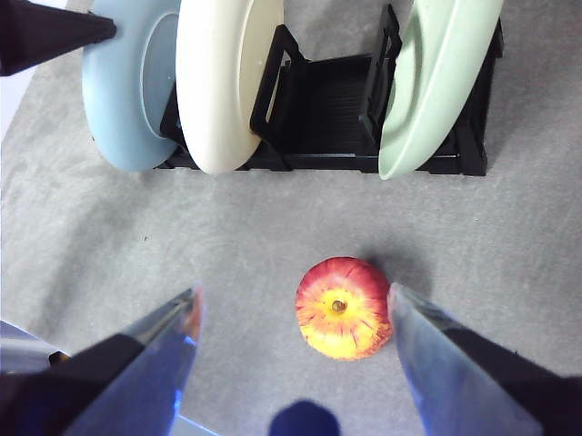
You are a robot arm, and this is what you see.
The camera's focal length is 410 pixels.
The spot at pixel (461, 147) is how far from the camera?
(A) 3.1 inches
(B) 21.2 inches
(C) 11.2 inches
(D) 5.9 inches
C

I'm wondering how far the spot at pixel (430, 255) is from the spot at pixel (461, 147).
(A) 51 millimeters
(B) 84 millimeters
B

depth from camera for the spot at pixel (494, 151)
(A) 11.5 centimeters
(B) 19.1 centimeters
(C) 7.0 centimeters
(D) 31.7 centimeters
D

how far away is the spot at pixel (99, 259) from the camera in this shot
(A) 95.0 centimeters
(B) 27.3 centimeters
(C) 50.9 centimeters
C

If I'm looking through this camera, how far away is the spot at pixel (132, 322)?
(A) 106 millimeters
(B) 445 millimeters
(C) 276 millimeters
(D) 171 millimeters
B

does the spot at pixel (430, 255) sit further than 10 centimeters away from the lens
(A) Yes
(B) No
A

